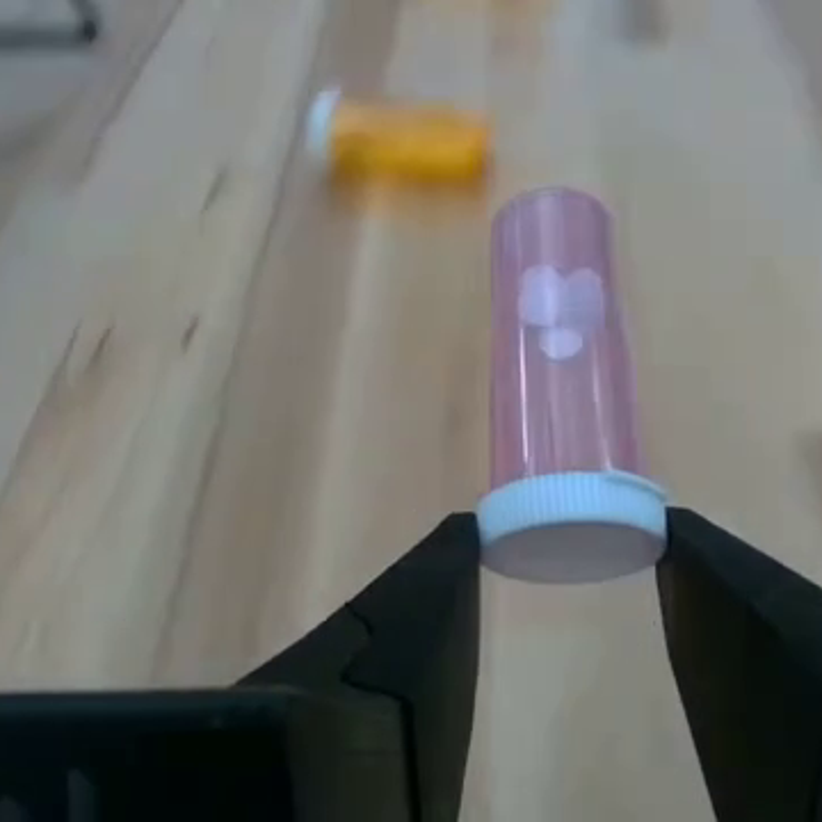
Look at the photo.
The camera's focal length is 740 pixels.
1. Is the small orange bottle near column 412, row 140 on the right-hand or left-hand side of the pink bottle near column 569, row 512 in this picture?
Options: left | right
left
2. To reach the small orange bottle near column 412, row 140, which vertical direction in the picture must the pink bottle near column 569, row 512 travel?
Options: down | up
up
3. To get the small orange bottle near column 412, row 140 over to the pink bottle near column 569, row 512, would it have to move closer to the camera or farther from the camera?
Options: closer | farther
closer
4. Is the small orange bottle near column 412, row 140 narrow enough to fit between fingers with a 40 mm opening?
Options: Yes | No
Yes
